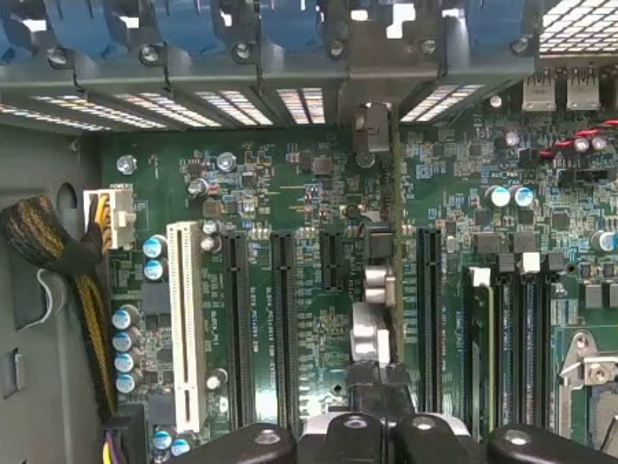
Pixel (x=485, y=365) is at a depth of 0.228 meters.
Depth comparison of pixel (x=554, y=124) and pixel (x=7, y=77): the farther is pixel (x=554, y=124).
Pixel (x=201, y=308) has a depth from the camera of 0.231 meters.
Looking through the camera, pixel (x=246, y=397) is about 0.235 meters away.
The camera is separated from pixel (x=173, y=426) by 0.237 meters.
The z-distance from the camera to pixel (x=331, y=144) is 0.226 meters.
